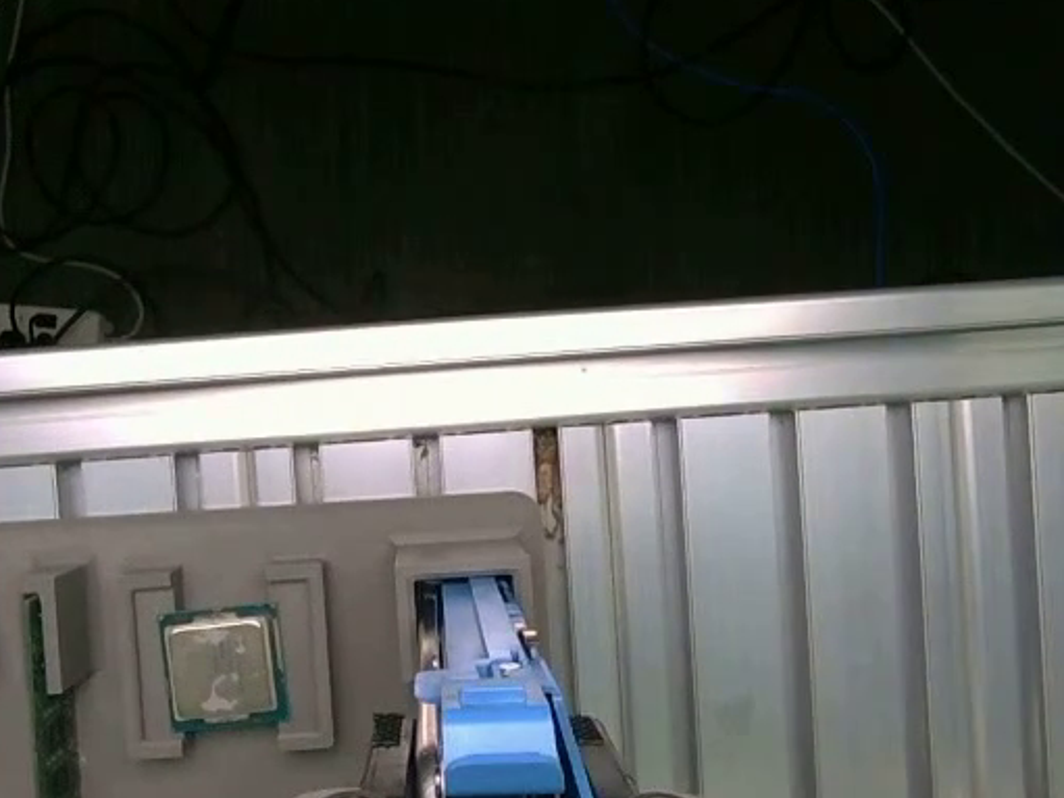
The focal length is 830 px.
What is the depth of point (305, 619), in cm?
25.9
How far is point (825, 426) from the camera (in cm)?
27.6
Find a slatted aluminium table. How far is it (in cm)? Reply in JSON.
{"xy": [815, 586], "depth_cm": 27.7}
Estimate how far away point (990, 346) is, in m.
0.276
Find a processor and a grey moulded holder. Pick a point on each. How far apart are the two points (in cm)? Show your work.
Processor: at (221, 671), depth ≈ 25.5 cm
Grey moulded holder: at (255, 532), depth ≈ 26.7 cm
Offset in the image plane ≈ 4.3 cm
Depth offset = 26.7 - 25.5 = 1.2 cm
Straight-line distance = √(offset in the image plane² + depth offset²) = √(4.3² + 1.2²) = 4.5 cm
